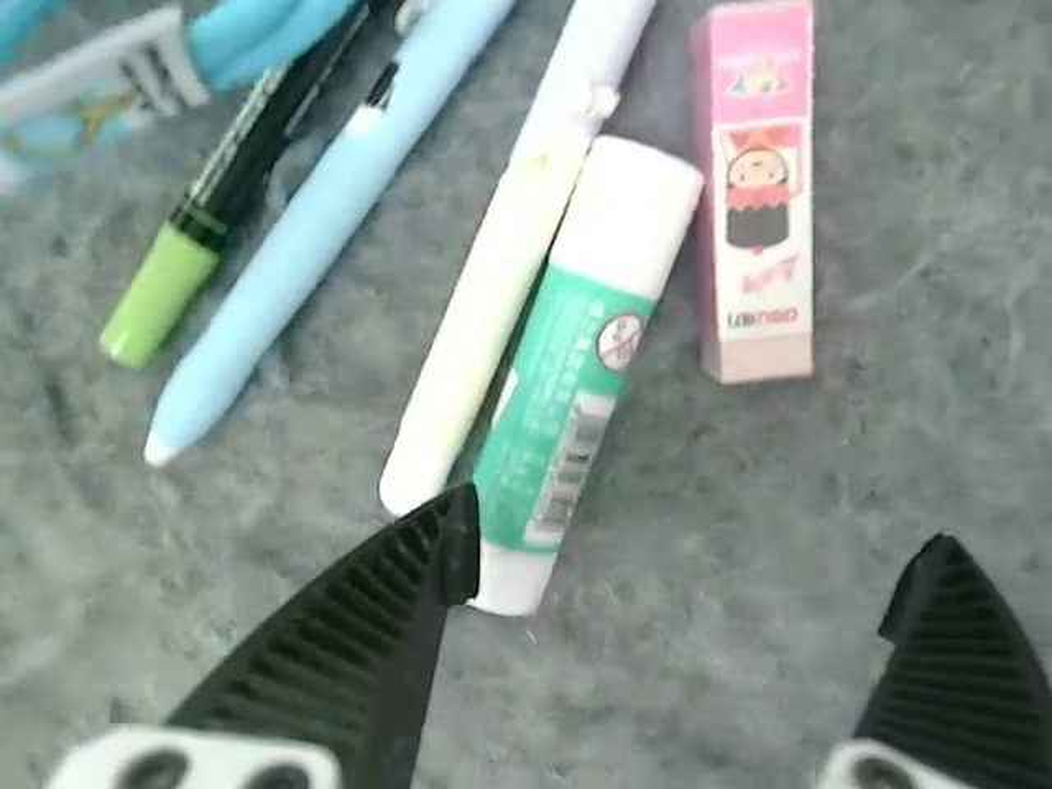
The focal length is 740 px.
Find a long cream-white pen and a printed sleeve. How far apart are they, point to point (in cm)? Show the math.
Long cream-white pen: pixel (512, 249), depth ~ 13.4 cm
Printed sleeve: pixel (755, 189), depth ~ 12.5 cm
Offset across the image ~ 4.2 cm
Depth offset = 13.4 - 12.5 = 0.9 cm
Distance = sqrt(offset across the image**2 + depth offset**2) = sqrt(4.2**2 + 0.9**2) = 4.3 cm
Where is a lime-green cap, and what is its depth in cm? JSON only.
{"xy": [160, 296], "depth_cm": 13.7}
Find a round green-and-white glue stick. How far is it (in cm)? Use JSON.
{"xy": [574, 380], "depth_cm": 13.2}
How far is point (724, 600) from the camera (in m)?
0.150
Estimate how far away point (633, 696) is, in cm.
15.3
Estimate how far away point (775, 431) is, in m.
0.144
